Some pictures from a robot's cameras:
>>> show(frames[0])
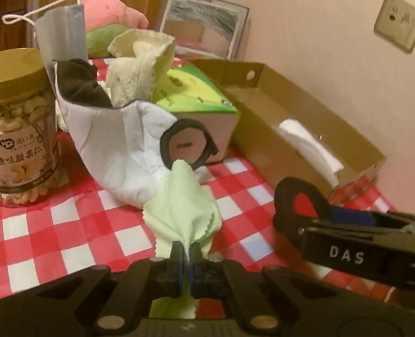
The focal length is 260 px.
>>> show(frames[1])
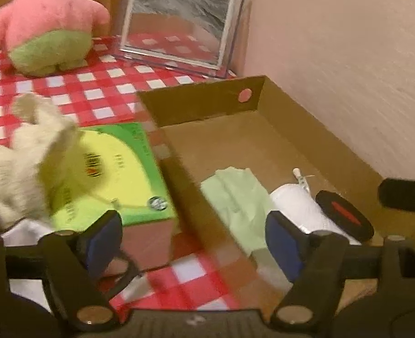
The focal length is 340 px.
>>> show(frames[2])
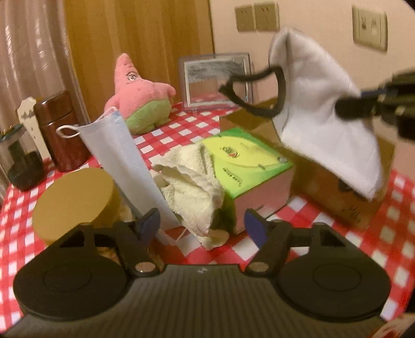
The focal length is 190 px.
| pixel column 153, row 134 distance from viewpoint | 51 cm |
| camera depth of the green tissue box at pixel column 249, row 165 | 23 cm |
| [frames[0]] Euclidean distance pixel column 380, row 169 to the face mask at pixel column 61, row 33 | 53 cm |
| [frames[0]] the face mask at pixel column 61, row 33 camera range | 20 cm |
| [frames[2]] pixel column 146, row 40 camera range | 52 cm |
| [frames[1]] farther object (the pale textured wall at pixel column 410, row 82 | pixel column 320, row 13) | pixel column 320, row 13 |
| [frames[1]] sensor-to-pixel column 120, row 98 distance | 52 cm |
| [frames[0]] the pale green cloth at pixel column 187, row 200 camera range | 16 cm |
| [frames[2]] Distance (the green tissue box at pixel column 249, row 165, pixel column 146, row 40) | 56 cm |
